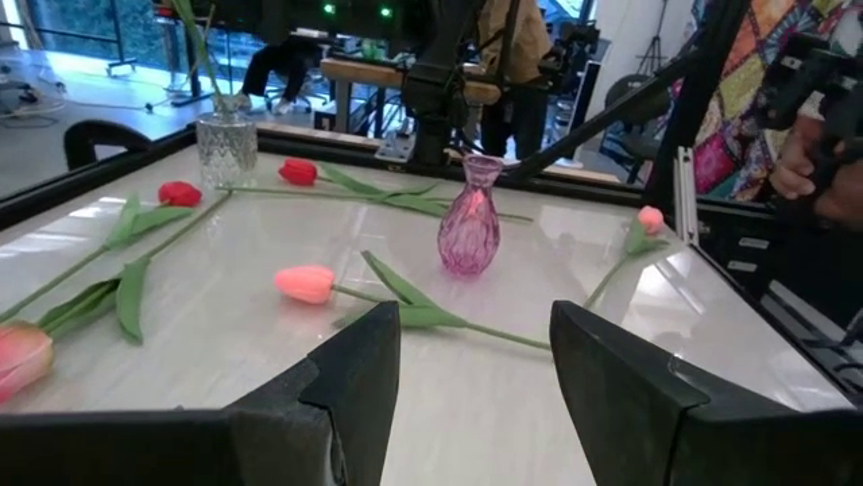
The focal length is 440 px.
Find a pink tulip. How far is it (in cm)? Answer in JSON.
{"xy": [304, 282], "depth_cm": 33.9}
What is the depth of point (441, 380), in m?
0.298
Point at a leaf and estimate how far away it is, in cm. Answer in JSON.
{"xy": [130, 290], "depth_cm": 31.9}
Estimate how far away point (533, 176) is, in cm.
67.9
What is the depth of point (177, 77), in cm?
427.0
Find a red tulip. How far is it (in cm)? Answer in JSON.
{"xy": [178, 193], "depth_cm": 45.9}
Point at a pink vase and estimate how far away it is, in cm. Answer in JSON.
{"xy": [468, 235], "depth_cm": 40.4}
